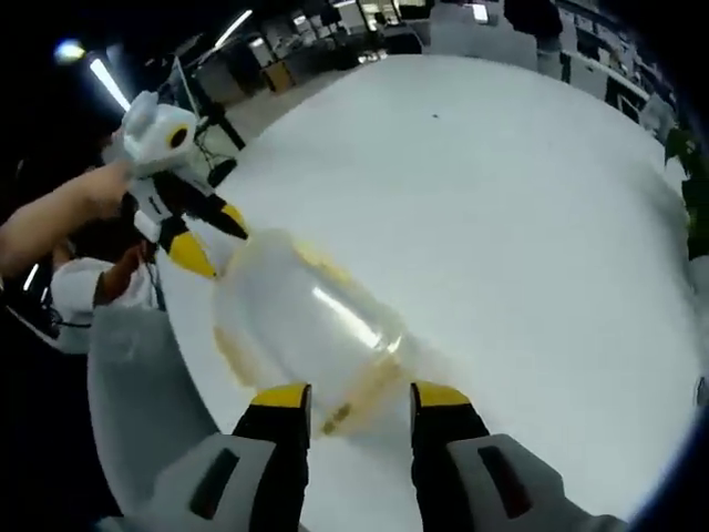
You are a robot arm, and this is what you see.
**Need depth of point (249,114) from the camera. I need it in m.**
About 3.172 metres from the camera.

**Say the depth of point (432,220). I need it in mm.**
Looks like 252 millimetres.

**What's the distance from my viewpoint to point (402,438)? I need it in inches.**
I'd estimate 6.4 inches.

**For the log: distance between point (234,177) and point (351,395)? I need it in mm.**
Best guess: 530 millimetres.

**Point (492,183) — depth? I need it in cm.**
It's about 25.0 centimetres away.

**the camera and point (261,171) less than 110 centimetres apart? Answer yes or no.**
yes

